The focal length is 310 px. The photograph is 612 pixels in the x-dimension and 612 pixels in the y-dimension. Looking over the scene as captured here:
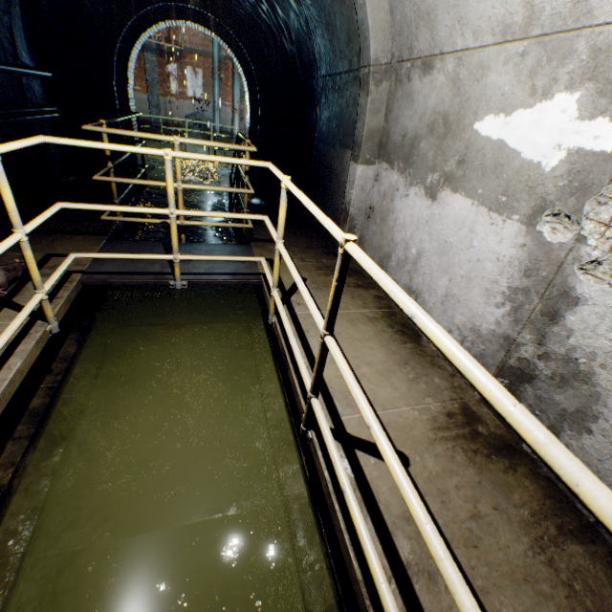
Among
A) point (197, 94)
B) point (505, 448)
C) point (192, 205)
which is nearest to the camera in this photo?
point (505, 448)

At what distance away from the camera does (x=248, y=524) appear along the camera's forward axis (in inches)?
90.9

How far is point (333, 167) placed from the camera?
4.96 meters

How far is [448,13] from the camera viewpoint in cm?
233

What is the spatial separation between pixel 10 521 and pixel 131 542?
2.53 feet

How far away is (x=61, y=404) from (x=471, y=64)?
4375 mm

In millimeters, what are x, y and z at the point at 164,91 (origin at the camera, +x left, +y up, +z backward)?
(9031, 13746, -19594)

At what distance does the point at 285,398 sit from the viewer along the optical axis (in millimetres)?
3053

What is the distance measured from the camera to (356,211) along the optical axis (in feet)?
13.1

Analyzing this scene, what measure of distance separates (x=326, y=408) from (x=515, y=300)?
148 cm

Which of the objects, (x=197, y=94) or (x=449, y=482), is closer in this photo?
(x=449, y=482)

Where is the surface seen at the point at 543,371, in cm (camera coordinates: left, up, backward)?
(-148, -41, -191)

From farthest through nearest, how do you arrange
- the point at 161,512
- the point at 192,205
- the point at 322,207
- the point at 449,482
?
1. the point at 192,205
2. the point at 322,207
3. the point at 161,512
4. the point at 449,482

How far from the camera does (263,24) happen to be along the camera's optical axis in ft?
22.2

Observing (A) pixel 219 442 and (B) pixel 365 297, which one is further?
(B) pixel 365 297

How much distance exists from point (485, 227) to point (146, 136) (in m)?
3.54

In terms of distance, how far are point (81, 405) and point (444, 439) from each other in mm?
3077

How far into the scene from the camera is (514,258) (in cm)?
206

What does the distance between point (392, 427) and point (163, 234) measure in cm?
645

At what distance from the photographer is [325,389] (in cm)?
224

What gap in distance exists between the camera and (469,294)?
244 centimetres

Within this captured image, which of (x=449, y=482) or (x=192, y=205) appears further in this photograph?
(x=192, y=205)

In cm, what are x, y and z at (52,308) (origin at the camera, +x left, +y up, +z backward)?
(213, -2, -257)
